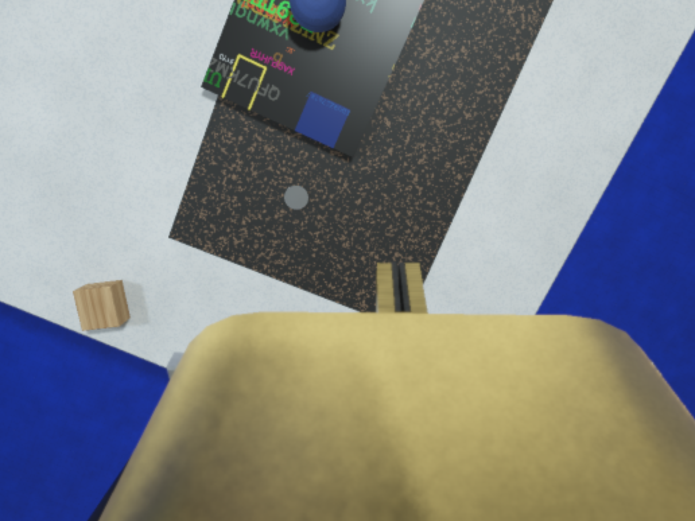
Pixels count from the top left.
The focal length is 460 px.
the block at <101, 304> z distance from camera: 39.2 centimeters.
camera range to the book at <348, 57>: 35.6 centimeters.
distance camera to the spot at pixel <19, 467>: 120.2 centimeters.
3D dist the spot at pixel <19, 467> to the ball at <317, 0>: 139.1 centimeters.
which nearer the coin at <296, 197> or the ball at <317, 0>: The ball.
excess range of the spot at pixel <645, 345> relative to the spot at pixel <547, 247>: 74.2 centimeters.
the spot at pixel <16, 249> → the coin at <296, 197> length: 24.7 centimeters.
camera depth of the spot at pixel <379, 251>: 40.6 centimeters.
